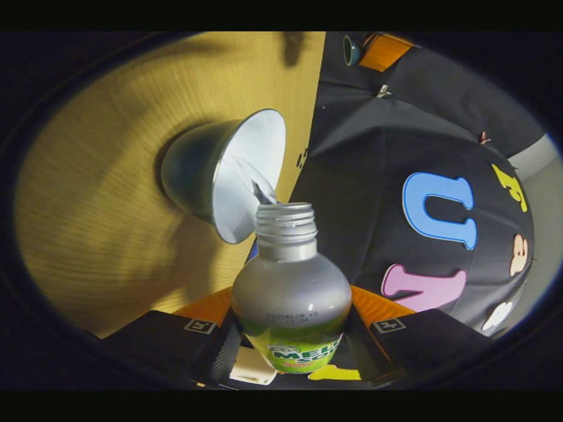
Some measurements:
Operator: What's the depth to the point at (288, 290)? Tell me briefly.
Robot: Depth: 8.3 centimeters.
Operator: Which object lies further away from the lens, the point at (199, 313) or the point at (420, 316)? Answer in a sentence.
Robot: The point at (199, 313) lies farther out.
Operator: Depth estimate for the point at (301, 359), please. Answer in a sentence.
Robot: The camera is 8.3 centimeters from the point at (301, 359).
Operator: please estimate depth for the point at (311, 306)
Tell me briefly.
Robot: Depth: 7.9 centimeters.
